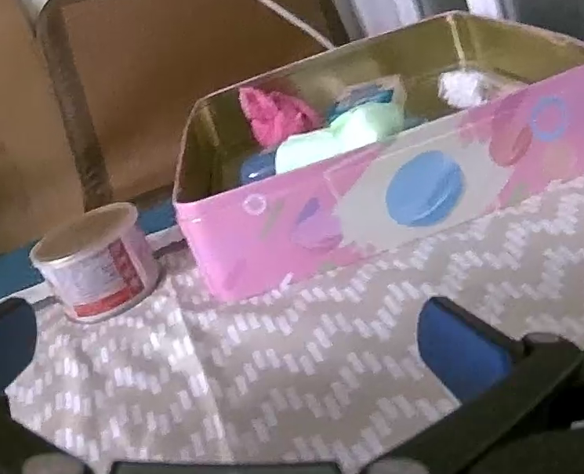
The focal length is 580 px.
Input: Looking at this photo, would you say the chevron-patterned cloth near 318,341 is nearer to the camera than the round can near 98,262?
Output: yes
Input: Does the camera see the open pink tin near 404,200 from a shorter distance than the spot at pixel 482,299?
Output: no
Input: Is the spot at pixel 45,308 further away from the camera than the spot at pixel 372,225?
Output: yes
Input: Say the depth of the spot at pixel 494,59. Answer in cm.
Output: 50.1
